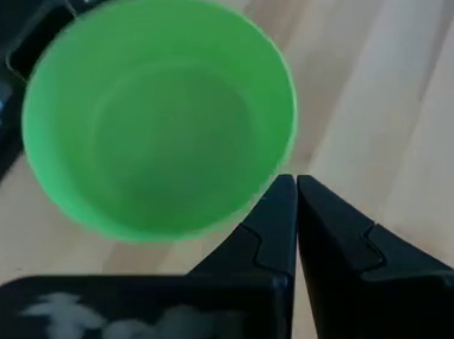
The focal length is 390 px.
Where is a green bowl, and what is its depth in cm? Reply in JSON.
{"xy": [159, 106], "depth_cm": 21.2}
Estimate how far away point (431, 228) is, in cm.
20.7
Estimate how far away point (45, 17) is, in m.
0.175
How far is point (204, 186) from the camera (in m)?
0.200
